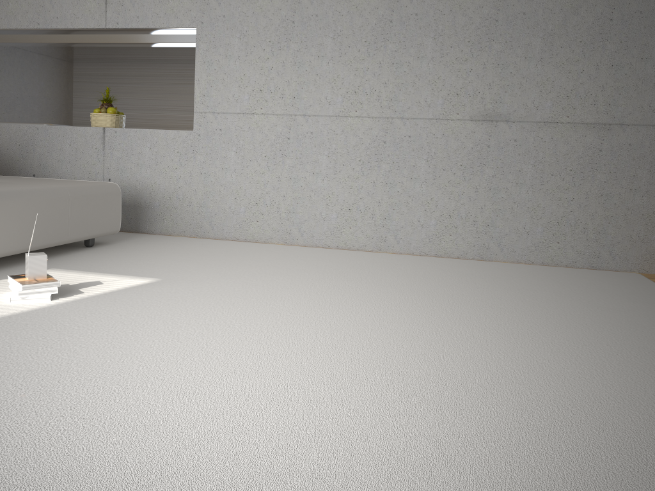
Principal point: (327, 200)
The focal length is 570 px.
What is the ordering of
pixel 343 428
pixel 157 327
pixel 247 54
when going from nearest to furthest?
1. pixel 343 428
2. pixel 157 327
3. pixel 247 54

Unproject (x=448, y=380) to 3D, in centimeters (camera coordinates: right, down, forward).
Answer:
(45, 68, 212)

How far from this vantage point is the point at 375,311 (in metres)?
3.05

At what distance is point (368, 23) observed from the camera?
4.91 metres

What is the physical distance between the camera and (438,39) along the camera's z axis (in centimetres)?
479

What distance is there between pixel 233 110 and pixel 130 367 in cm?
345

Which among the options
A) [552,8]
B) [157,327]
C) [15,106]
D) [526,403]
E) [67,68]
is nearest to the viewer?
[526,403]

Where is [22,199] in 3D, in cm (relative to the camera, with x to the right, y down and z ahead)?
(-201, -1, 372)

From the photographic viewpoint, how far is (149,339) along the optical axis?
2422 mm

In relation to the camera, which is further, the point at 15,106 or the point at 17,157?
the point at 15,106

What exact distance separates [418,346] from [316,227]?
2.71m

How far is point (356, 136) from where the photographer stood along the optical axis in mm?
4993

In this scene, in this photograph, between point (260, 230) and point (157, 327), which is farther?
point (260, 230)

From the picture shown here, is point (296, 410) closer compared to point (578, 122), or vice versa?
point (296, 410)

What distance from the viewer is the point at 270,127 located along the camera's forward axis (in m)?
5.16

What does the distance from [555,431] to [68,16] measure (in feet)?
18.3

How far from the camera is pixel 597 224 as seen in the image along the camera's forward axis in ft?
15.1

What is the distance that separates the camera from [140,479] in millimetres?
1394

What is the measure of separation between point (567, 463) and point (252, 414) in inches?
36.3

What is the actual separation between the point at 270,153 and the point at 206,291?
2100mm

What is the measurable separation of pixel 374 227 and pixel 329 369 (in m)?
2.90

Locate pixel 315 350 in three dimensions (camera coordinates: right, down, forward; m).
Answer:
(-0.05, 0.63, 2.39)

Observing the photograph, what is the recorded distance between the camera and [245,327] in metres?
2.65
